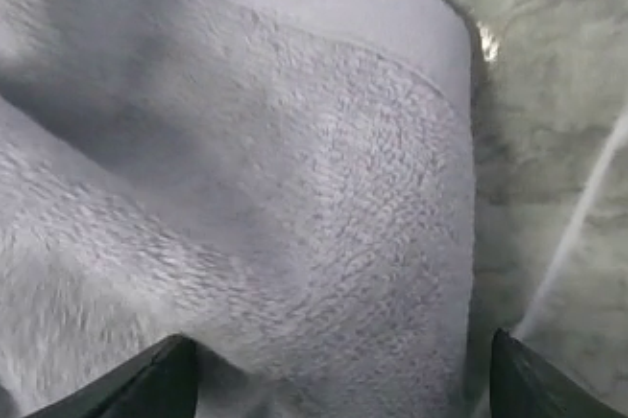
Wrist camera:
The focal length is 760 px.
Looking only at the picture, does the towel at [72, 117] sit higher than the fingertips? yes
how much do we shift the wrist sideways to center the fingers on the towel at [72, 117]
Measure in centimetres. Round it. 6 cm to the left
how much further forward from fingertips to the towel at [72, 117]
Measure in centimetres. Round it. 4 cm
